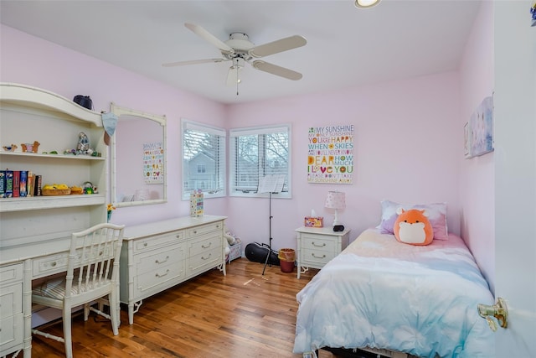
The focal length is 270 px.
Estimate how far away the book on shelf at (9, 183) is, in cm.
203.5
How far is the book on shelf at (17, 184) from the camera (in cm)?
207.2
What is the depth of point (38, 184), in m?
2.209
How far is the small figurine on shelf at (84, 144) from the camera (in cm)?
256.4
